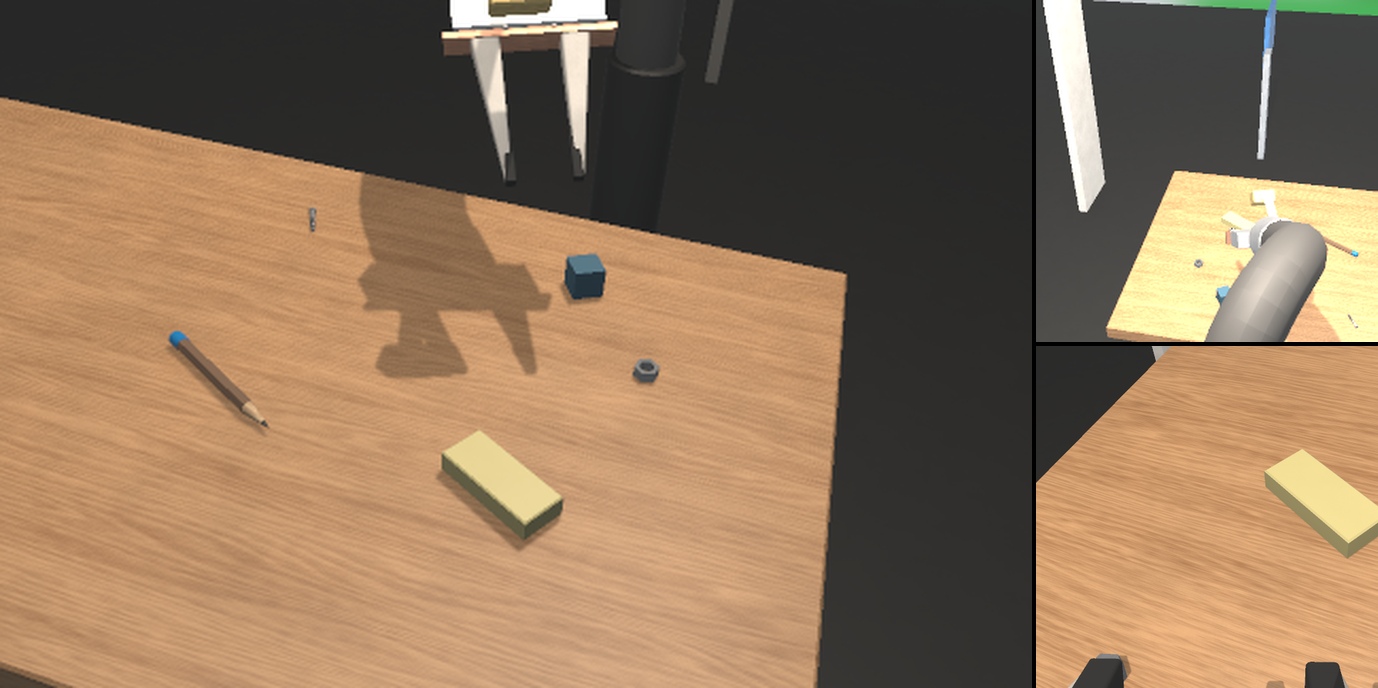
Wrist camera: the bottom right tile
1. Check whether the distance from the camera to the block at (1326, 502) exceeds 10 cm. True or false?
True.
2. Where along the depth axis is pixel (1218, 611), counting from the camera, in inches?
10.1 in.
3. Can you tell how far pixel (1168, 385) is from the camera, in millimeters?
408 mm.
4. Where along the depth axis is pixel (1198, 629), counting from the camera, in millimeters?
253 mm.
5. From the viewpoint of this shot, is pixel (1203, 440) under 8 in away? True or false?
False.
